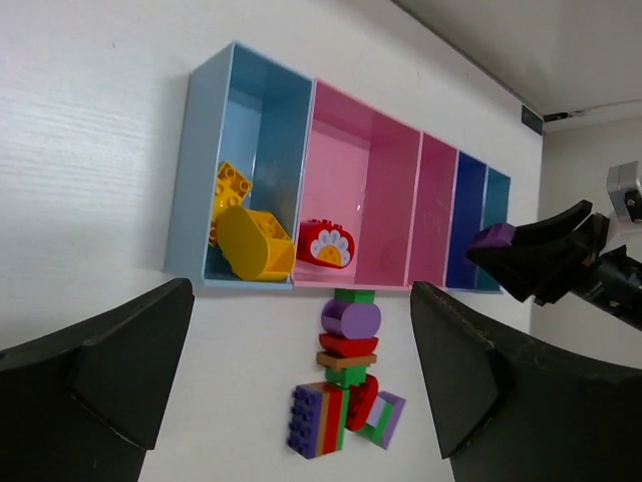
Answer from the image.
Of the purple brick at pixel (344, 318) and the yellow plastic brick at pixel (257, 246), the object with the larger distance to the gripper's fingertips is the purple brick.
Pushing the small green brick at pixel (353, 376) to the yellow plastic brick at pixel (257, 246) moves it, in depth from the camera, closer
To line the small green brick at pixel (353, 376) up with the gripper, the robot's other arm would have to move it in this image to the left.
